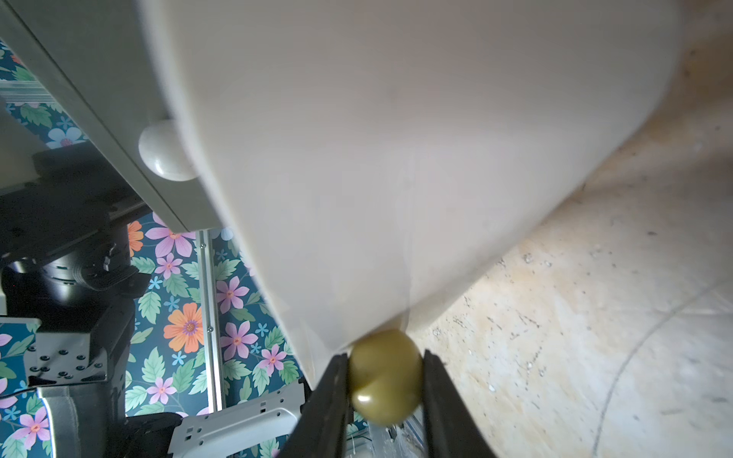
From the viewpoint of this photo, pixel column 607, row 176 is 11 cm away.
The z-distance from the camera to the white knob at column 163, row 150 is 13 cm.
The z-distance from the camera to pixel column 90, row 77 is 11 cm.
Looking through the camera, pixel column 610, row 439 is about 12 cm away.
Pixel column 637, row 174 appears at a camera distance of 10 cm.
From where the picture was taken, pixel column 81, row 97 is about 12 cm away.
